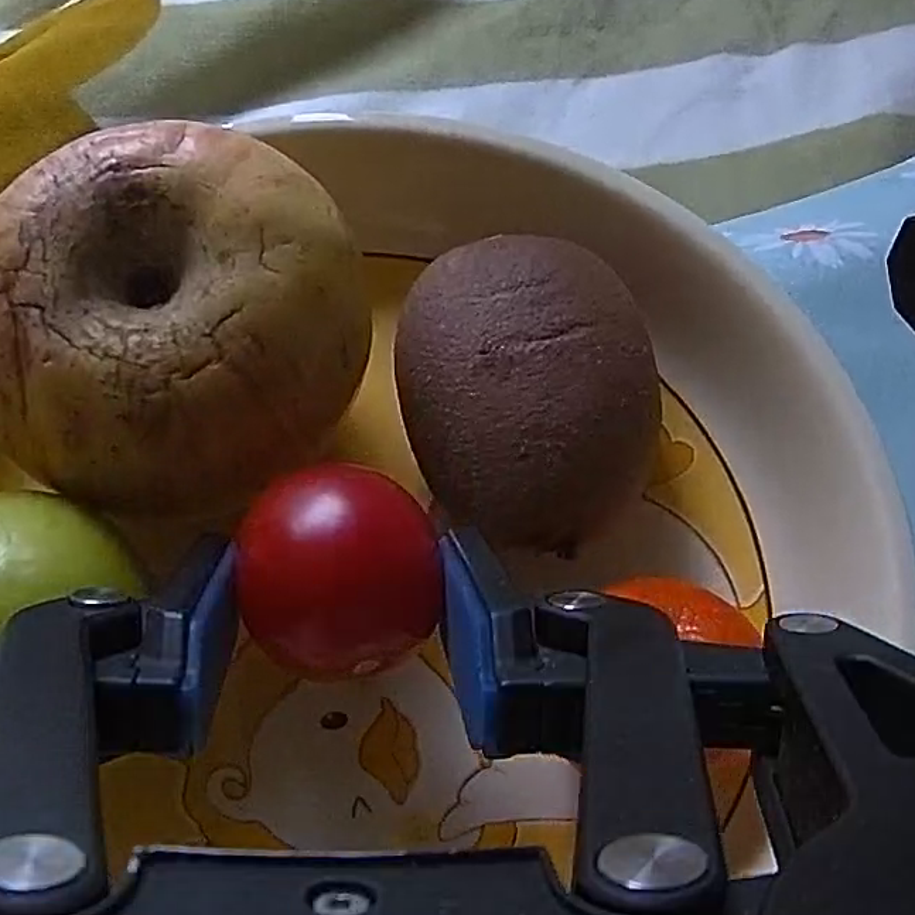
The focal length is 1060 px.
Moving the small round red tomato at column 338, row 567 over to the brown kiwi requires a horizontal shift in the frame to the right.
Moving the wrinkled brown apple over to the small round red tomato at column 338, row 567 requires a horizontal shift in the frame to the right.
The horizontal direction the small round red tomato at column 338, row 567 must move in the image to reach the cream bowl at column 736, row 354 is right.
The way the small round red tomato at column 338, row 567 must go, vertically in the frame, to land at the cream bowl at column 736, row 354 is up.
the depth move for the cream bowl at column 736, row 354 to reach the small round red tomato at column 338, row 567, relative to the camera, is closer
Considering only the image's vertical axis, the way the wrinkled brown apple lies from the small round red tomato at column 338, row 567 is up.
